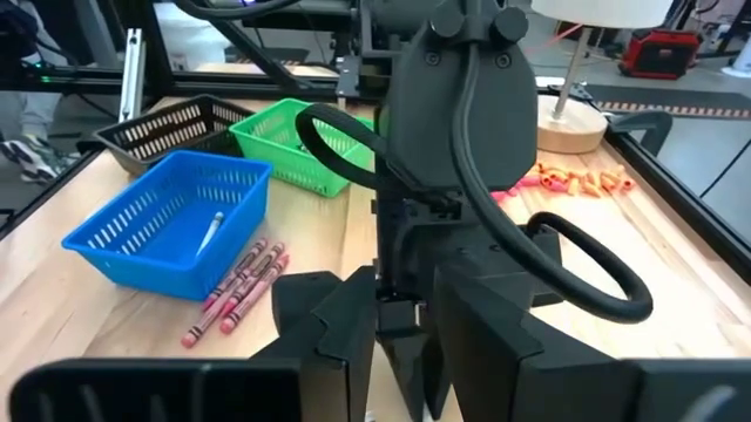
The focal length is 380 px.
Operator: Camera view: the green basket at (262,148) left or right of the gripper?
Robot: left
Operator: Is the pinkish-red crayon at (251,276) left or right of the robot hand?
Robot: left
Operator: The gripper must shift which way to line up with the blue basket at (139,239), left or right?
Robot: left
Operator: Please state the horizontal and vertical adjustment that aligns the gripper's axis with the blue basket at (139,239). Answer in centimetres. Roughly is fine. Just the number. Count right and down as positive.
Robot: [-23, 9]
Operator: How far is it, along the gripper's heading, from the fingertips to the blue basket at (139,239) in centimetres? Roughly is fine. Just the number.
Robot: 23
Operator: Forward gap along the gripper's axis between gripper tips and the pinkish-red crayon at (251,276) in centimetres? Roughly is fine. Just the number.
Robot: 20
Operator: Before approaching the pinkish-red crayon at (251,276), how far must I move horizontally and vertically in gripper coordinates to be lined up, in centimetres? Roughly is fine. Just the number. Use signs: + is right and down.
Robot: [-12, 11]
